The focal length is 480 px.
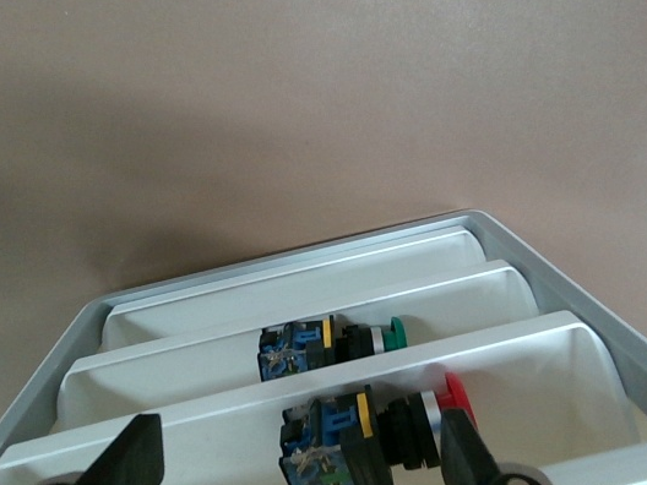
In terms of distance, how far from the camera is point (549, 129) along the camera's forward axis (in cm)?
31.9

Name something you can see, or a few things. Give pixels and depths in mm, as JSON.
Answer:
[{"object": "red-capped button", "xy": [367, 435], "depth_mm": 181}]

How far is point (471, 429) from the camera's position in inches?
5.17

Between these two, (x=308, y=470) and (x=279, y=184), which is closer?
(x=308, y=470)

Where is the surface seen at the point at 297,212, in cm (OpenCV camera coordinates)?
(-1.8, -2.1, 33.0)

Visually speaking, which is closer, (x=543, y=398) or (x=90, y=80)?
(x=543, y=398)

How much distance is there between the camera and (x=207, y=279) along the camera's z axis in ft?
1.088

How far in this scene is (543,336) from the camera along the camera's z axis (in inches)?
7.79

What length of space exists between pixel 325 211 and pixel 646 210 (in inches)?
9.53

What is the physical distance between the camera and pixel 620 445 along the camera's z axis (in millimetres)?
182

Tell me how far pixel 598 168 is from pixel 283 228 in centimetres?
22.8

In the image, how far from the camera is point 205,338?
10.24 inches

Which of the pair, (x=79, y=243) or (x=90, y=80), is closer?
(x=90, y=80)

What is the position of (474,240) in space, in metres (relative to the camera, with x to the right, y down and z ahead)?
(0.099, -0.001, 0.309)

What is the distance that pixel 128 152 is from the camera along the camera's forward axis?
12.00 inches

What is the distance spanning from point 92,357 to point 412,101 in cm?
24.5

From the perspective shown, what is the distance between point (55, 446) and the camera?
19.6 cm

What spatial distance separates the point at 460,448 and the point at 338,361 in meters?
0.119
